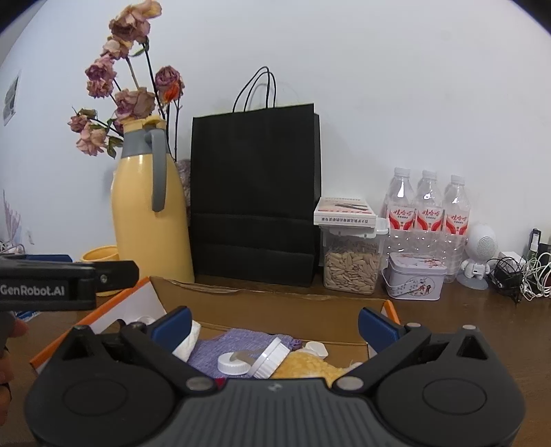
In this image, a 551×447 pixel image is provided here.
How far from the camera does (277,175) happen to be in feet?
1.429

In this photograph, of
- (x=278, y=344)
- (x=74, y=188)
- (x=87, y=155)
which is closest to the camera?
(x=278, y=344)

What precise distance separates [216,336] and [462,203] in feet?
1.681

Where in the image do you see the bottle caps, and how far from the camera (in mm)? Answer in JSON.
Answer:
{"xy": [272, 359], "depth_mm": 186}

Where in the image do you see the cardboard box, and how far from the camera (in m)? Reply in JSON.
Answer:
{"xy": [261, 310], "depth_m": 0.316}

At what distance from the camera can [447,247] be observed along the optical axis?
438 mm

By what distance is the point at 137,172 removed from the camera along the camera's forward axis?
35.5 cm

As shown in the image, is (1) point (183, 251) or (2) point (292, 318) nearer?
(2) point (292, 318)

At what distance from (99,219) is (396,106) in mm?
952

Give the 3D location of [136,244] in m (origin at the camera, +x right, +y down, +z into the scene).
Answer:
(-0.231, -0.005, 0.379)

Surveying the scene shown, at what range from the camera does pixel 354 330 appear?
29.8cm

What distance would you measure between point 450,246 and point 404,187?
156 mm

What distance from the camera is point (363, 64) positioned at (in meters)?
0.419

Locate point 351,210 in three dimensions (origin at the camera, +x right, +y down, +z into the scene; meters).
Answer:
(0.120, -0.059, 0.395)

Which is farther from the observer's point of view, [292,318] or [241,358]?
[292,318]

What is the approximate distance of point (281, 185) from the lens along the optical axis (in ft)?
1.434

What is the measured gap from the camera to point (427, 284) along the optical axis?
15.50 inches

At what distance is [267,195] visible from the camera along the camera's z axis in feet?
1.484

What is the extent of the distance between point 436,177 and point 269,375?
0.480 metres
